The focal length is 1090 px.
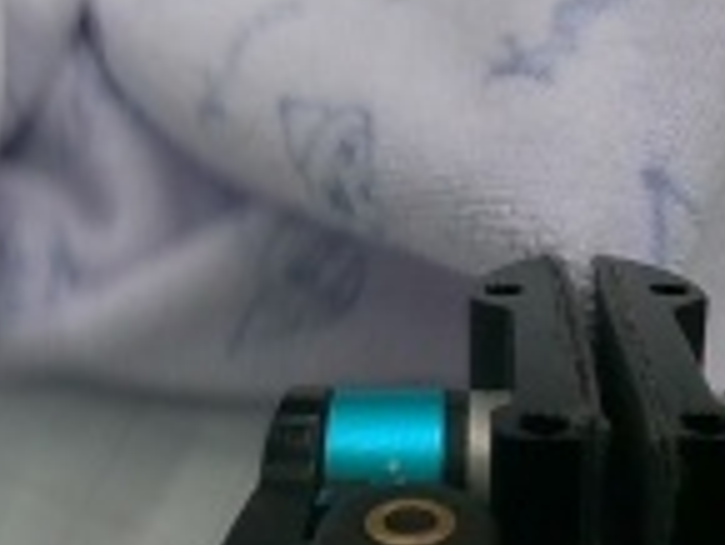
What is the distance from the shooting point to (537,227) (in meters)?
0.150

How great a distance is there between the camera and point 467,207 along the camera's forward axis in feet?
0.515

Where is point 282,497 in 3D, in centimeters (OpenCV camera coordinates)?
(-0.6, 1.7, 8.5)

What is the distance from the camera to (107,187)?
209 mm

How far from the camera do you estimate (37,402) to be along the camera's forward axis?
0.209 metres

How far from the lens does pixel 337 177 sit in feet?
0.561

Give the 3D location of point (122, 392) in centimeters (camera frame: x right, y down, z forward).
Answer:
(-4.4, 2.3, 21.0)

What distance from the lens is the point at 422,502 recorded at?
74 millimetres

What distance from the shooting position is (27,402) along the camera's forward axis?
0.685 ft

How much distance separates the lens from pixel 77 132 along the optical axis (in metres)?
0.216

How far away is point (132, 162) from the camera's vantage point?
0.688 ft
